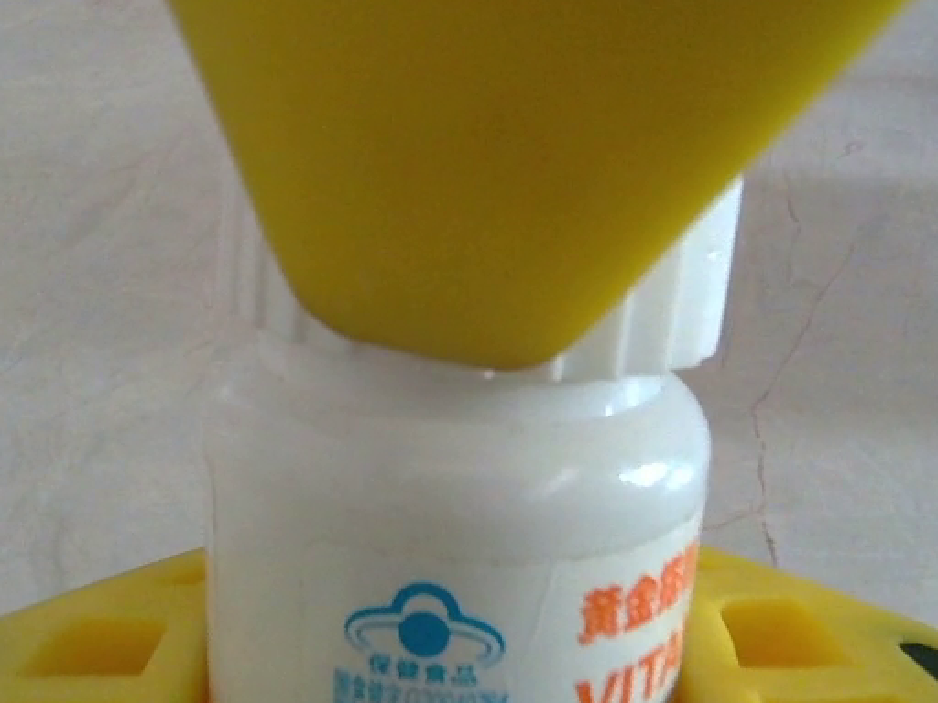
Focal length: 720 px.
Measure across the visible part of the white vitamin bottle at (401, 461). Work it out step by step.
Actual size ≈ 4.1 cm
Edges: (209, 461), (709, 461)
Size in pixels = 709 - 209 = 500 px
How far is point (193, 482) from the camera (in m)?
0.239
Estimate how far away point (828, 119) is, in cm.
32.1
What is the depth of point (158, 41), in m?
0.370
